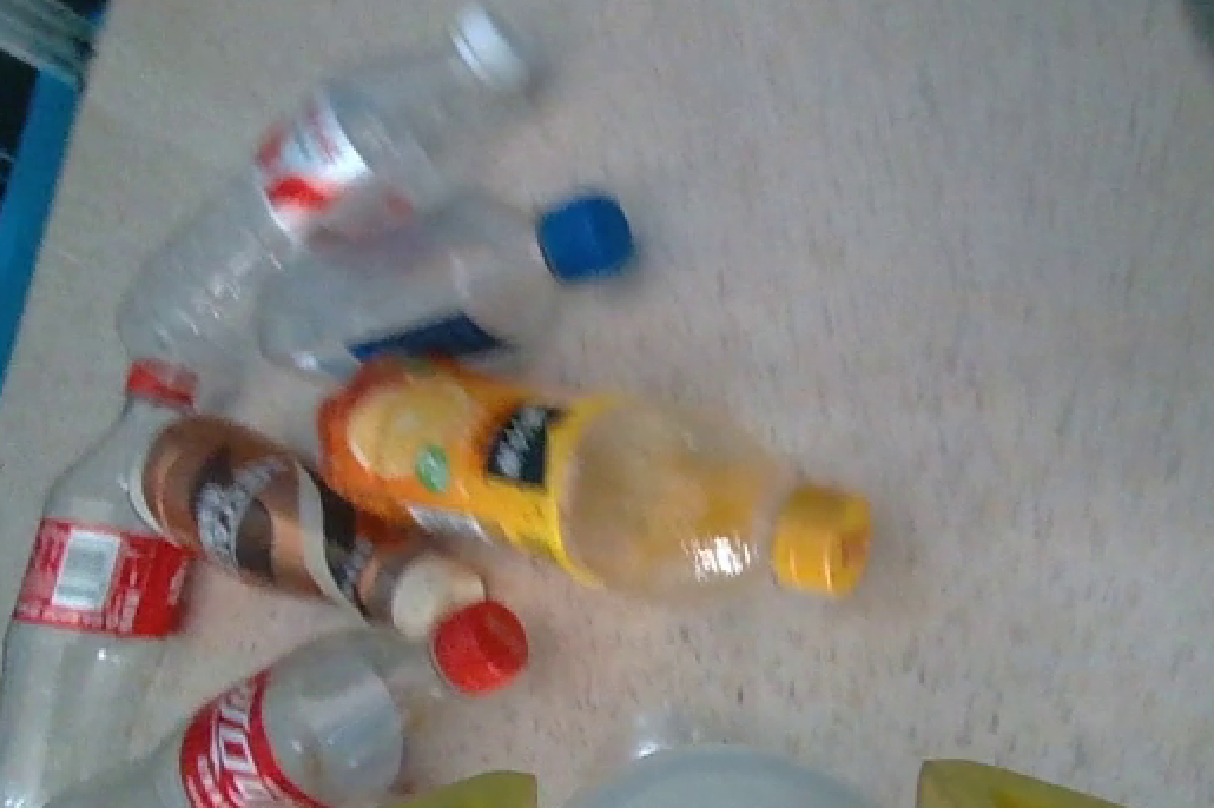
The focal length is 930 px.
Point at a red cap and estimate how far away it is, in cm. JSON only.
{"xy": [482, 639], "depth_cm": 30.0}
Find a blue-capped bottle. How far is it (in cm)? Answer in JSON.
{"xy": [465, 281], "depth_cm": 33.3}
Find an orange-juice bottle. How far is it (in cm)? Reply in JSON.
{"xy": [644, 498], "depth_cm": 26.9}
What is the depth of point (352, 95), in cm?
37.4
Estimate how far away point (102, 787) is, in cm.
36.5
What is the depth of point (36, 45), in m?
0.693
